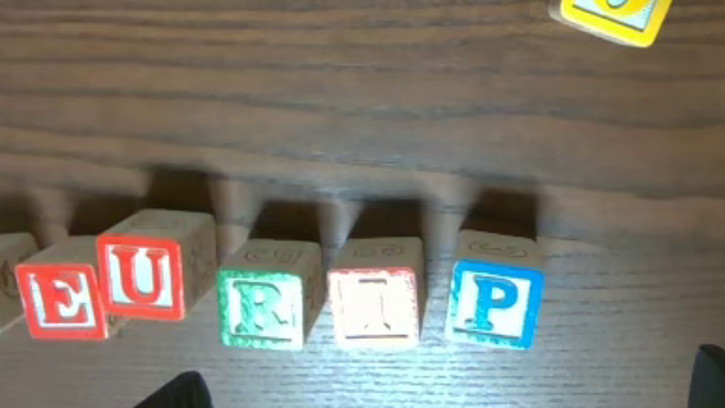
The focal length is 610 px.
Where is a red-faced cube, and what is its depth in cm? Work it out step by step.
Pixel: (158, 249)
Edge pixels: (157, 211), (157, 318)
Apparent span = 318 - 211 = 107 px
True span ≈ 4.0 cm
Distance from the camera = focal length · true span / apparent span = 610 · 4.0 / 107 = 22.8 cm
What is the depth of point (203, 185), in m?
0.233
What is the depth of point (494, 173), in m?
0.225
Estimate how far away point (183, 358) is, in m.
0.254
